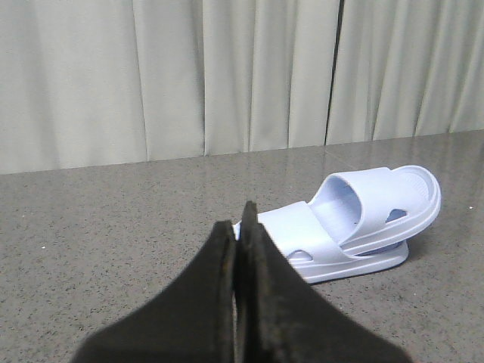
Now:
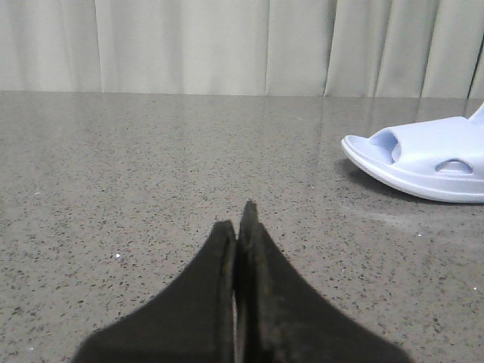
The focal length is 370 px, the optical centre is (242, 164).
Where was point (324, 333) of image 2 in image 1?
on the gripper
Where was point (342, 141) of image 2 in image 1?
hidden
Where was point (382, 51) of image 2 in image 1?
[250, 112]
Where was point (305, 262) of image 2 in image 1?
out of view
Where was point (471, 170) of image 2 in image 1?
[311, 258]
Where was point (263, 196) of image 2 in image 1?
hidden
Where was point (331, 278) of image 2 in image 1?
out of view
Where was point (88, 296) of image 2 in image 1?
out of view
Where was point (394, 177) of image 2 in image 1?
hidden
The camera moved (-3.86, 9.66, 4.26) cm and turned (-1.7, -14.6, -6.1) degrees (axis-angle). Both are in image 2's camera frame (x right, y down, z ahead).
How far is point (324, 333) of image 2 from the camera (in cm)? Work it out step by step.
Same point in image 1: it moves with the camera, so can't triangulate
Depth by eye ≈ 6.3 cm
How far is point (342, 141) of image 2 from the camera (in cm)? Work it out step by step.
Same point in image 1: hidden, so can't triangulate
Depth by eye ≈ 39.2 cm
